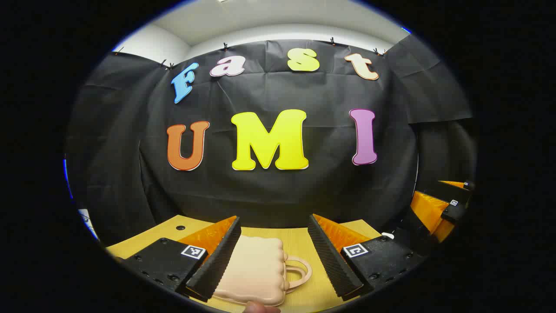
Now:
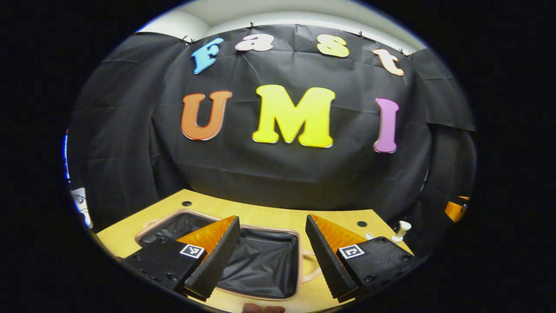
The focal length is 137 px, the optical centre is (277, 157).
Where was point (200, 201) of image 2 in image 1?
[193, 225]
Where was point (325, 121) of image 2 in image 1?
[298, 143]
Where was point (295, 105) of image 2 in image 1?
[268, 131]
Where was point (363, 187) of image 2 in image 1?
[347, 200]
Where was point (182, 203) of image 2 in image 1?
[176, 227]
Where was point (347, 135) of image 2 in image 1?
[323, 153]
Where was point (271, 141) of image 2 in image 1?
[249, 168]
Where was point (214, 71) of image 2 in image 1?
[192, 100]
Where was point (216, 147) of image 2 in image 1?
[201, 176]
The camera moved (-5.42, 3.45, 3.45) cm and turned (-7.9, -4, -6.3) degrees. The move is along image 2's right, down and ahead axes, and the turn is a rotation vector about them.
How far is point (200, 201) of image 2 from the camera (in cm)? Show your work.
Same point in image 1: (193, 225)
Lens distortion: too large to triangulate
Depth ≈ 55.2 cm
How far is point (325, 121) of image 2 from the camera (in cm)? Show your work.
Same point in image 1: (298, 143)
Lens distortion: too large to triangulate
Depth ≈ 53.6 cm
